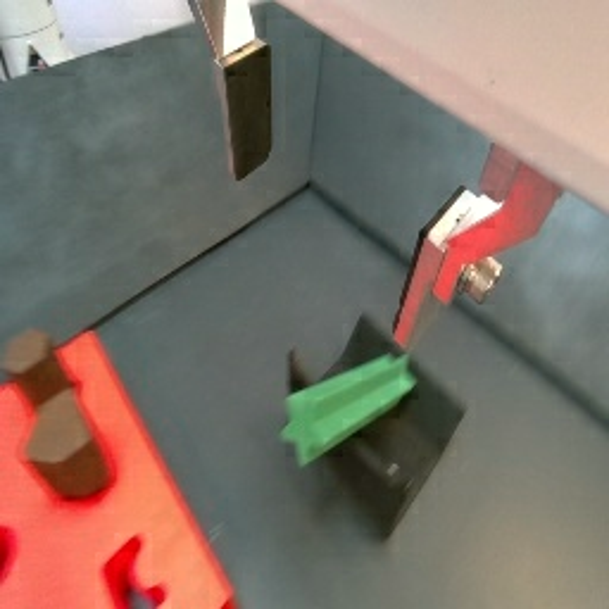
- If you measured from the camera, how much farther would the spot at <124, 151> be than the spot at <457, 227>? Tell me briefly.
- by 335 mm
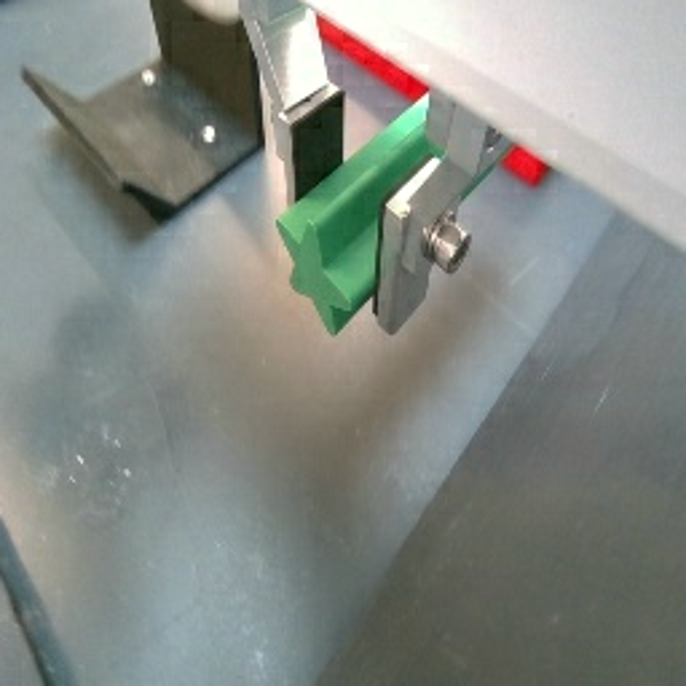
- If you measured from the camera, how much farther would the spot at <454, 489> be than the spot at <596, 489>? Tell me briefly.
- by 41 mm
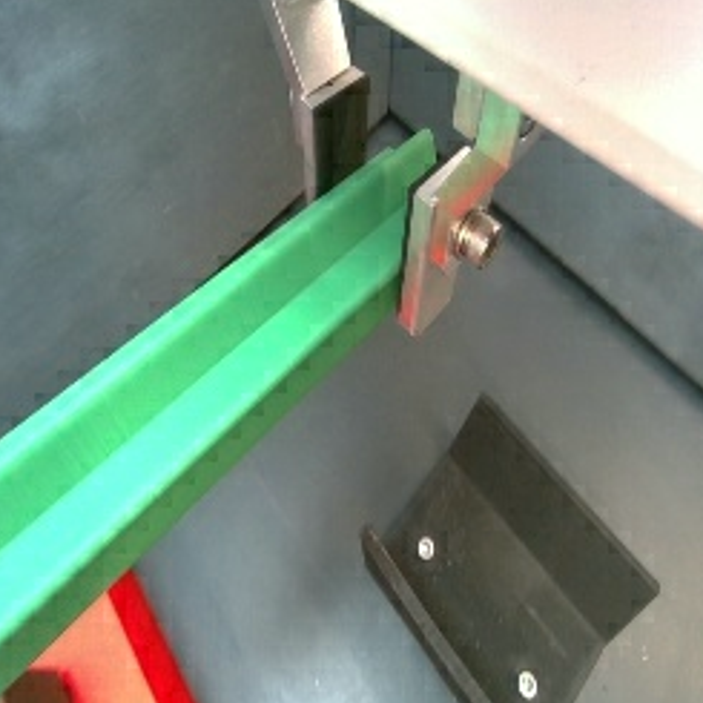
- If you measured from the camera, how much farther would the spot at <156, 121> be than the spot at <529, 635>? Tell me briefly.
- by 71 mm
